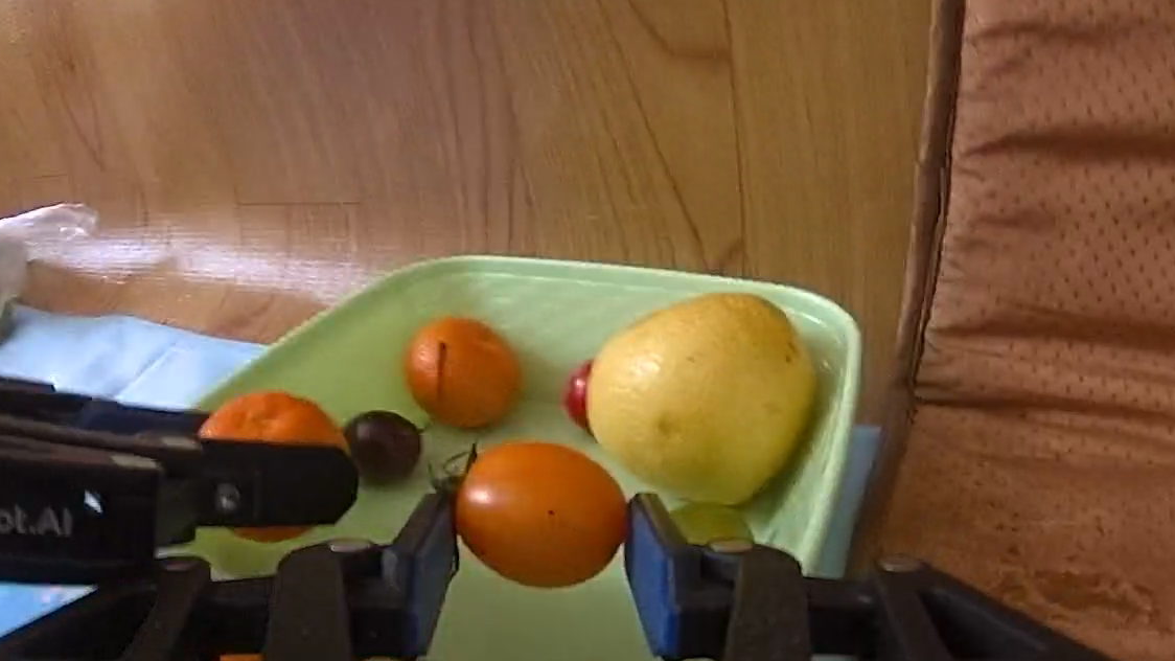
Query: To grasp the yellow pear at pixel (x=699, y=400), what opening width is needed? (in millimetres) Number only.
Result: 61
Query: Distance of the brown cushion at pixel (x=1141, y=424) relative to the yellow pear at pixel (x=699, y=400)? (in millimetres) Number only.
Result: 156
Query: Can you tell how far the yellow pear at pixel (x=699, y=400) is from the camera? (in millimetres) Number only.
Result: 199
